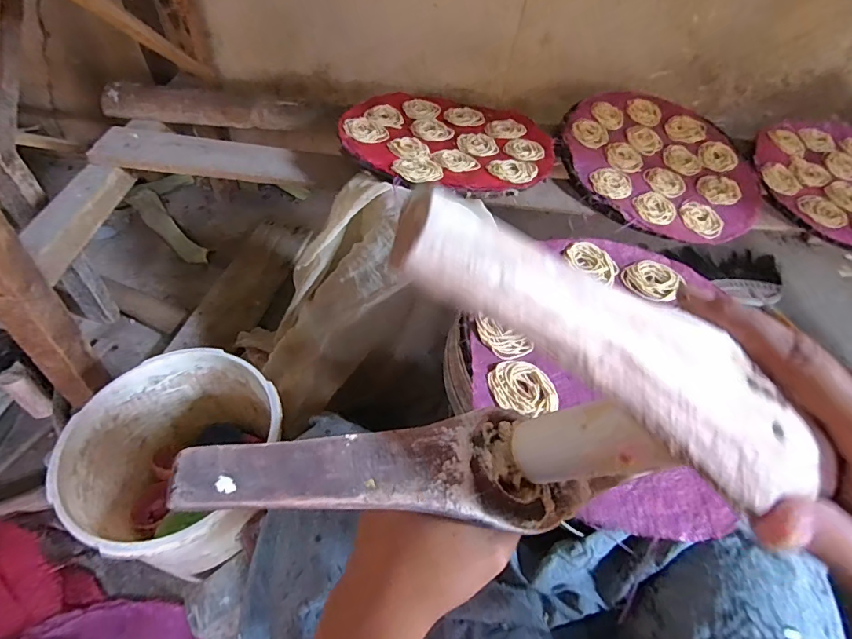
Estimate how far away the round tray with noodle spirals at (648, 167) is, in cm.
82.3
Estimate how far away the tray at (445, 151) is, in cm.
75.6
